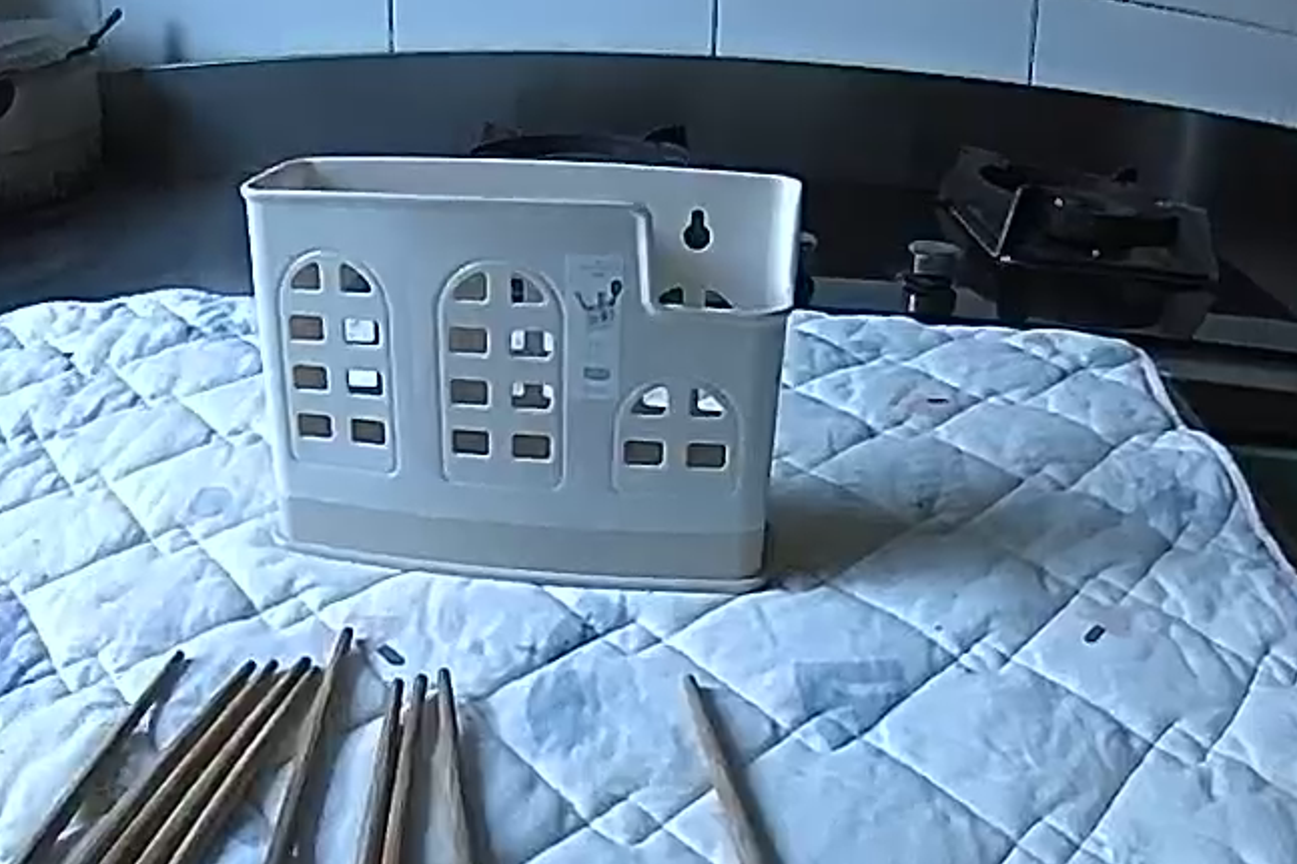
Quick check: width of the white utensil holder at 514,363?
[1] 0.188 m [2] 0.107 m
1
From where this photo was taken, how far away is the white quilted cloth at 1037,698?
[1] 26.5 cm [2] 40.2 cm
2
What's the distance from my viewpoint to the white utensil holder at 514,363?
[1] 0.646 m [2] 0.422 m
2
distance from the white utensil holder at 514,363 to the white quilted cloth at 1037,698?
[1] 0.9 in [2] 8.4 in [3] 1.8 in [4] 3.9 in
2
